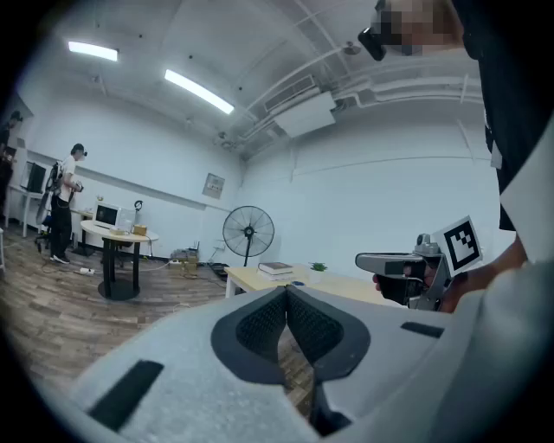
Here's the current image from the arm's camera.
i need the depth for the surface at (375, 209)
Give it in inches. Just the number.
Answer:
48.5
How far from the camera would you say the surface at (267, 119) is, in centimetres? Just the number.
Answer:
203.4
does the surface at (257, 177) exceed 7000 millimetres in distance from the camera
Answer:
no
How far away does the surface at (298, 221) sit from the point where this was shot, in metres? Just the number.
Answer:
1.888
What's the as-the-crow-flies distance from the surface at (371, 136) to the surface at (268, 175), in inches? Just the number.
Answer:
75.5
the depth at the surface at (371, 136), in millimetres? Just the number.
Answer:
1347
